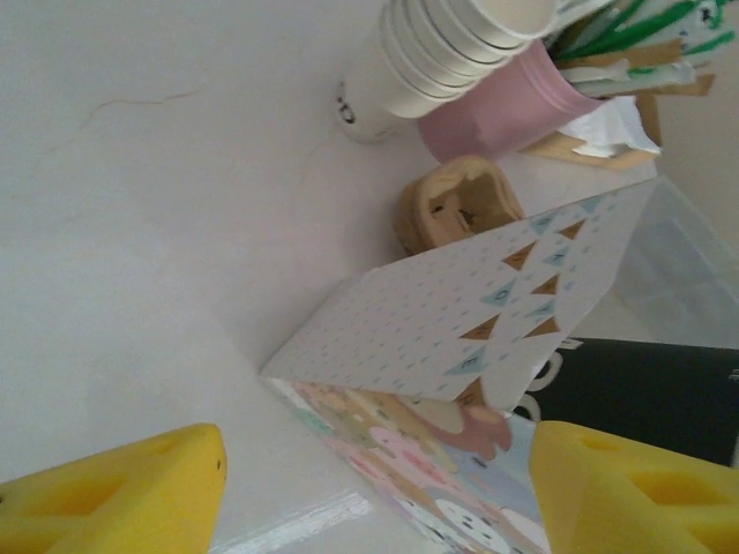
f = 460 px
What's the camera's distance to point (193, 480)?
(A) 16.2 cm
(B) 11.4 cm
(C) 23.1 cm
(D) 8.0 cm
D

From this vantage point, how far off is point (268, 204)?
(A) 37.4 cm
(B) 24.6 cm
A

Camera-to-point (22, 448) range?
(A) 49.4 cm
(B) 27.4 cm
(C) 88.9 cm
B

